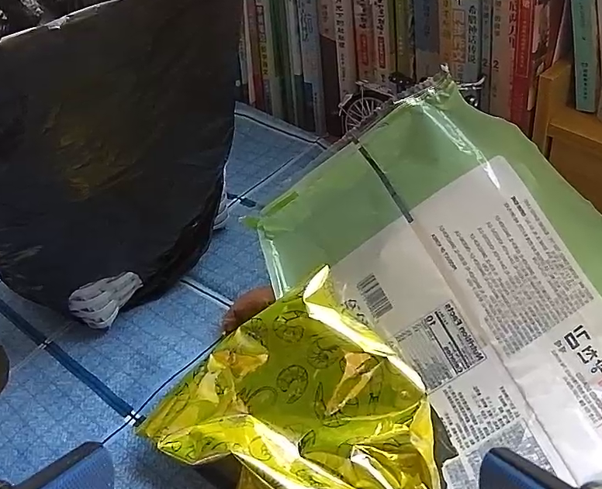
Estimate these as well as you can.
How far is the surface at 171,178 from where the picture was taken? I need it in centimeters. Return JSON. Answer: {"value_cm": 36.1}
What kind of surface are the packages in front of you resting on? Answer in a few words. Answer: A blue patterned cloth or mat
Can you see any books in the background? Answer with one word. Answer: Yes
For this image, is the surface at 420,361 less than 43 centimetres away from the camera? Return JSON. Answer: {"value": true}
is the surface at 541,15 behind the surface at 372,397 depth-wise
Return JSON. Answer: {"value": true}
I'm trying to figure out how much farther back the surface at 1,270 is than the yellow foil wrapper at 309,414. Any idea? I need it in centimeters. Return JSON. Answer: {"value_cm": 6.2}
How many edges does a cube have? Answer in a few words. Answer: Twelve edges
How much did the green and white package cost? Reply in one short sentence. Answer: I can't tell its cost from the photo.
